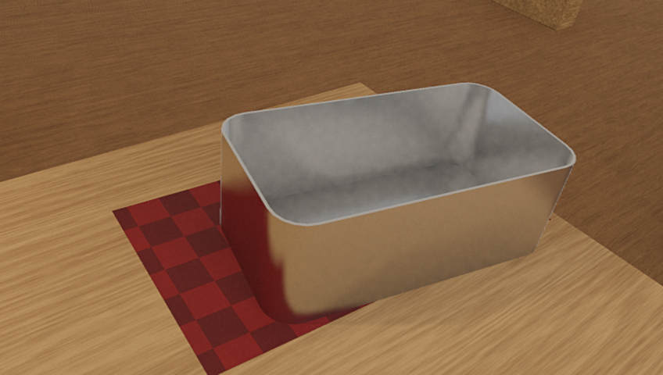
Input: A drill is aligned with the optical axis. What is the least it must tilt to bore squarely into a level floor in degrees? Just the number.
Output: 53
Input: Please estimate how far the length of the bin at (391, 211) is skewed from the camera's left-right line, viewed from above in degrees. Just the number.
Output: 26
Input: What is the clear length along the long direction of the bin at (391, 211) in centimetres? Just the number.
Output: 31.2
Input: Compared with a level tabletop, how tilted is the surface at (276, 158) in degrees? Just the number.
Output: 90
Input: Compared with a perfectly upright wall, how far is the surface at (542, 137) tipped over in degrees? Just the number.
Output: 0
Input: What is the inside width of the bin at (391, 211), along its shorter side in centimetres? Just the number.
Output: 16.3
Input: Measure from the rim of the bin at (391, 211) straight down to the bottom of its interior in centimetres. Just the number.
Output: 11.1
